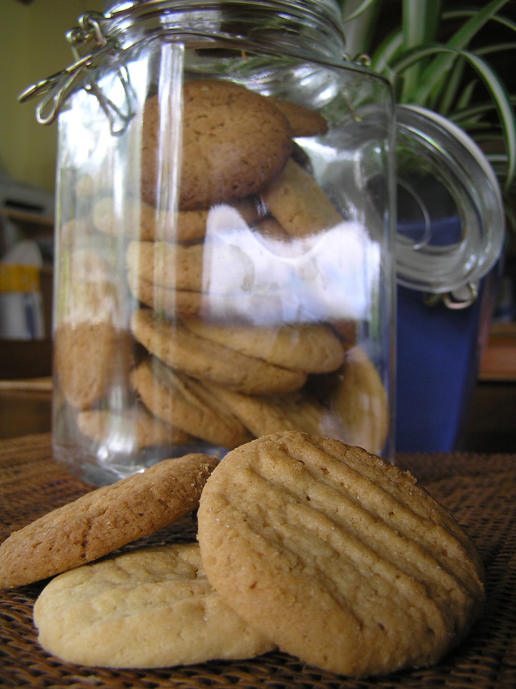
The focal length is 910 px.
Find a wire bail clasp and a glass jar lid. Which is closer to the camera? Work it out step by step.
Wire bail clasp: at (84, 76), depth ≈ 35.5 cm
Glass jar lid: at (444, 204), depth ≈ 41.7 cm
Comparison: 35.5 < 41.7
Answer: wire bail clasp
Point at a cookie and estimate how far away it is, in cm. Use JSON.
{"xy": [337, 556], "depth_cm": 22.5}
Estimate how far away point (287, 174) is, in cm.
32.2
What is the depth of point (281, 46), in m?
0.33
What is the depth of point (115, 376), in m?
0.32
